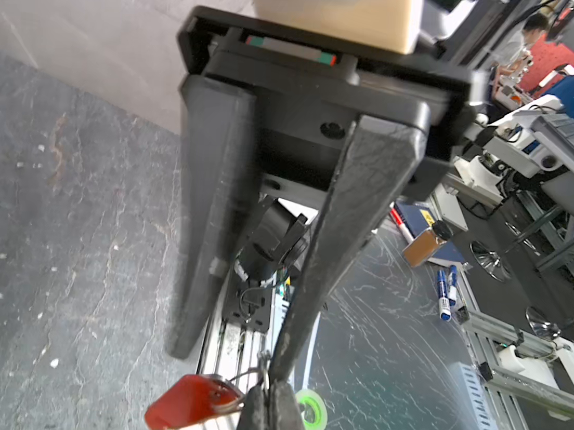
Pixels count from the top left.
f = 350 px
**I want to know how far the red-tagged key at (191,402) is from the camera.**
The camera is 112 millimetres from the red-tagged key at (191,402).

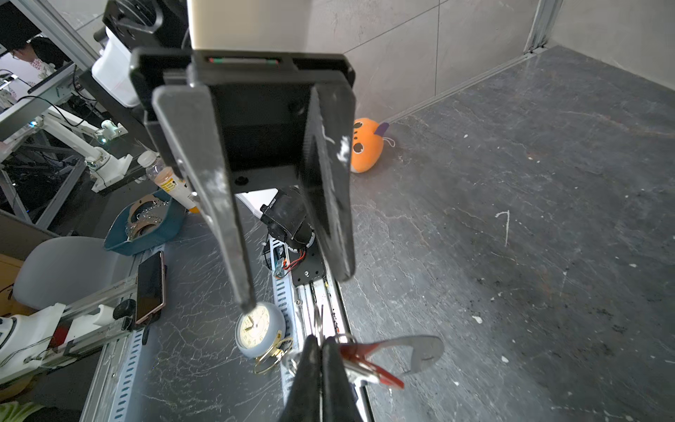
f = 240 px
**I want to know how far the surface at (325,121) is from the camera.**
The camera is 101 millimetres from the surface at (325,121).

